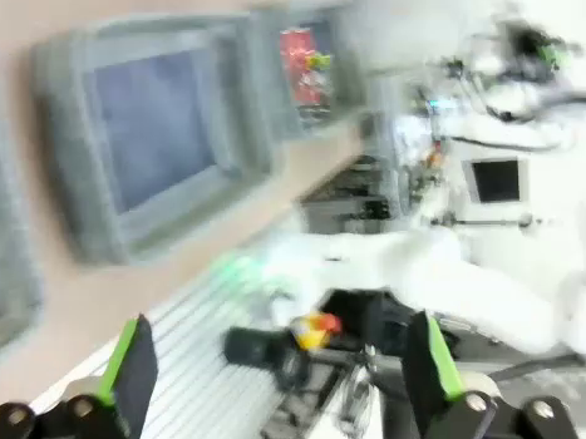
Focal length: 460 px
- In this photo, does point (341,75) lie less than 100cm from the point the shot was taken from?
- yep
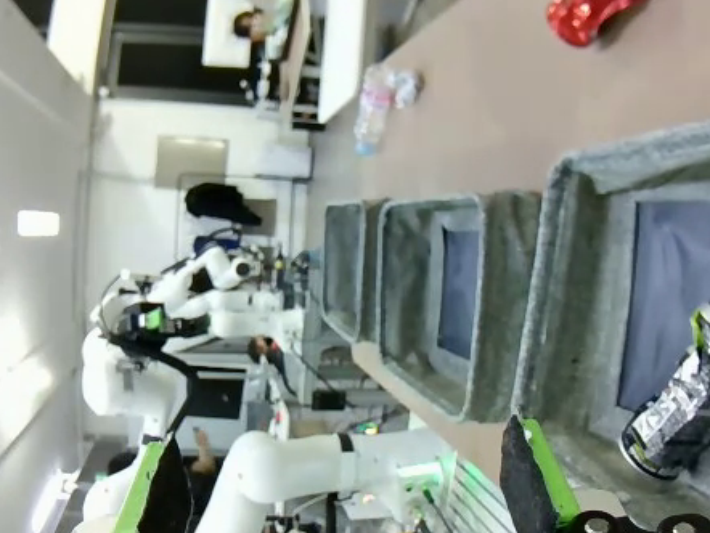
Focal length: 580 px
- In this photo, does point (431,445) lie less than 60cm from the point the shot was taken from?
- nope
